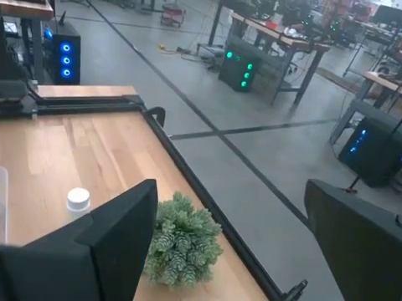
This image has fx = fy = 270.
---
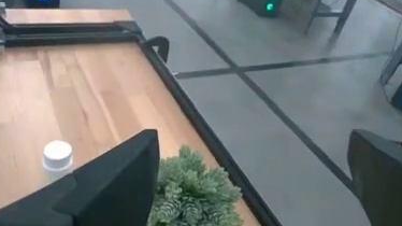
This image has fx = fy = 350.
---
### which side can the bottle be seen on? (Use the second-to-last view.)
Left.

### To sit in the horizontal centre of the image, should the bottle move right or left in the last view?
Right.

